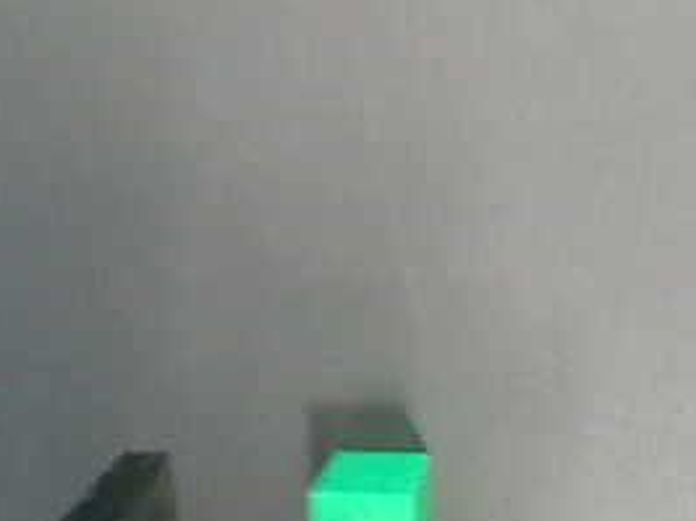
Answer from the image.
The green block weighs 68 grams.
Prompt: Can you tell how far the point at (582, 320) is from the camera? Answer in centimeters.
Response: 37.0

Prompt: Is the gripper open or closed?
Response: It can't be told; only one finger shows.

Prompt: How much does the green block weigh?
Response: The green block weighs 68 grams.

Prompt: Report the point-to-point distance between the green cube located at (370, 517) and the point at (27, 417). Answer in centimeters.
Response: 14.6

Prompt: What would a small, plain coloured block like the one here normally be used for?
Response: A block like that is normally used for stacking, building or practising picking things up.

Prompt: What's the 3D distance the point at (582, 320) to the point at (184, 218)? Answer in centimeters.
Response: 15.1

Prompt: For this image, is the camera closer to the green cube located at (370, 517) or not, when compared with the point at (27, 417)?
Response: yes

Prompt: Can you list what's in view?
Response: A green block, a dark gripper finger and a grey surface.

